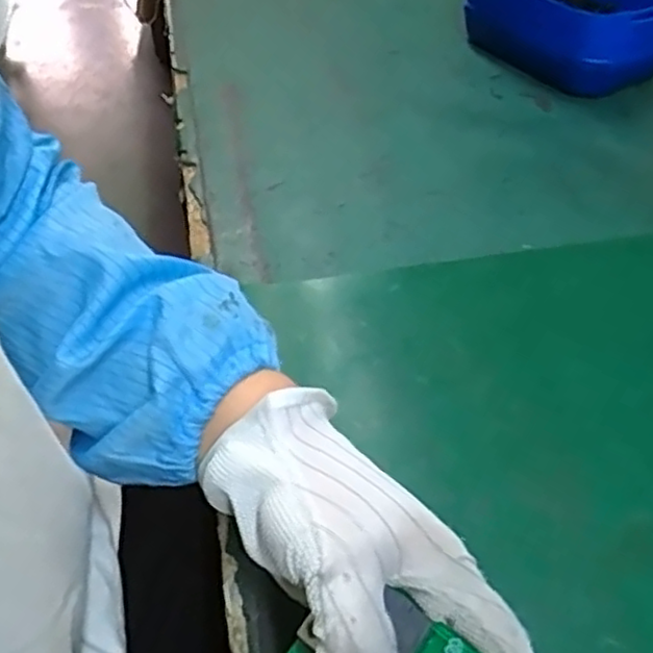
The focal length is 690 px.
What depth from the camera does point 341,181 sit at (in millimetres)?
519

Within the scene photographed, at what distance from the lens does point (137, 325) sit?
296mm

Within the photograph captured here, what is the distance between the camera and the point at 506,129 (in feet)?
1.962

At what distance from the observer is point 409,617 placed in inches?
9.65

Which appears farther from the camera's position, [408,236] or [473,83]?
[473,83]

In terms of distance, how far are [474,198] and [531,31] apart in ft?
0.797

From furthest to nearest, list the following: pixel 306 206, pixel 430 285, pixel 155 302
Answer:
pixel 306 206, pixel 430 285, pixel 155 302

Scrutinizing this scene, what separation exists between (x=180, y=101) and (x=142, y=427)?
16.19 inches

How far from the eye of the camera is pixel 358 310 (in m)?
0.430

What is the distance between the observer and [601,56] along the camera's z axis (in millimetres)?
611

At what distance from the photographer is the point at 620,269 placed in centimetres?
46.2

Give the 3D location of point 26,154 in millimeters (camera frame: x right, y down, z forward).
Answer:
(-136, -79, 313)

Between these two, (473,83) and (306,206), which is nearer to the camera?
(306,206)

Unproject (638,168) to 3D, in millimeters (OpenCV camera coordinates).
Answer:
(254, -129, 546)

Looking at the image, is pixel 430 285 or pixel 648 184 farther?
pixel 648 184

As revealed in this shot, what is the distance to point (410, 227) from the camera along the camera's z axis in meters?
0.485

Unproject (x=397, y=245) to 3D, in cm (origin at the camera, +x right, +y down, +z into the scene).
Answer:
(4.9, -5.7, 46.8)

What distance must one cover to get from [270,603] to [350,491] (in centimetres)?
8.6

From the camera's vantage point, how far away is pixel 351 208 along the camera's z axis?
49.3 cm

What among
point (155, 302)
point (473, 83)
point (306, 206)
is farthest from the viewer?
point (473, 83)

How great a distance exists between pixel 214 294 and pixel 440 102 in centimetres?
41.5

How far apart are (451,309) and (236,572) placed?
0.657 ft

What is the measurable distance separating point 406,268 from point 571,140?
0.787ft
